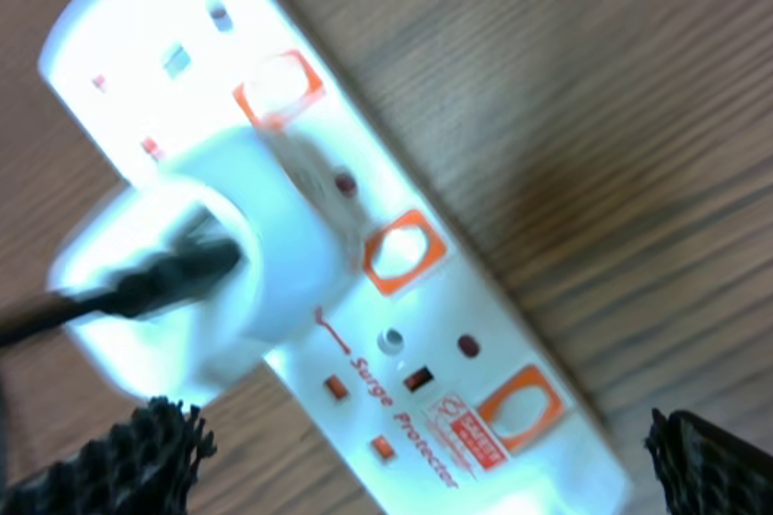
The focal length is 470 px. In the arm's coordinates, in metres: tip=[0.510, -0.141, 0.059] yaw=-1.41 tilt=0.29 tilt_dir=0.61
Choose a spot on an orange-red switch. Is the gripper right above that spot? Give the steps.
Orange-red switch: at (337, 386)
Spot straight below the gripper: (451, 361)
Offset right in the image ≈ -0.034 m
Offset up in the image ≈ -0.010 m
Image right, in the arm's axes = (cos(yaw), sin(yaw)) = (cos(-1.41), sin(-1.41)) = (0.160, -0.987)
Image up, in the arm's axes = (-sin(yaw), cos(yaw)) = (0.987, 0.160)
Move = offset right · image right + offset up · image up = -0.034 · (0.160, -0.987) + (-0.010) · (0.987, 0.160) = (-0.015, 0.032) m
Target = tip + move = (0.510, -0.141) + (-0.015, 0.032) = (0.495, -0.109) m
Distance to move = √((-0.015)² + 0.032²) = 0.035 m
Lined up (within 0.02 m)? 0.035 ≥ 0.02, so no
